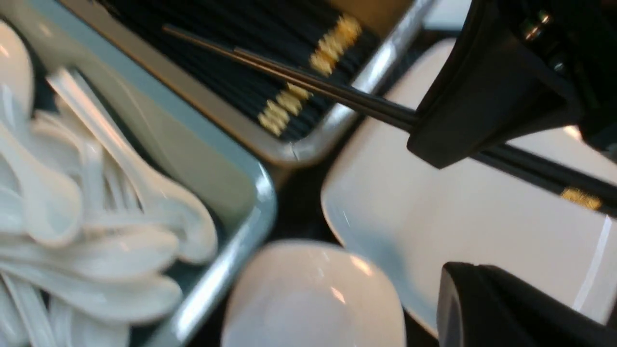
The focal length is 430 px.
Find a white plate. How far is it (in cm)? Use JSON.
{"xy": [315, 299], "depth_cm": 33.2}
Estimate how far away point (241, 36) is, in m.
0.400
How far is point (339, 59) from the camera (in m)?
0.399
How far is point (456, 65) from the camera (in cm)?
16.5
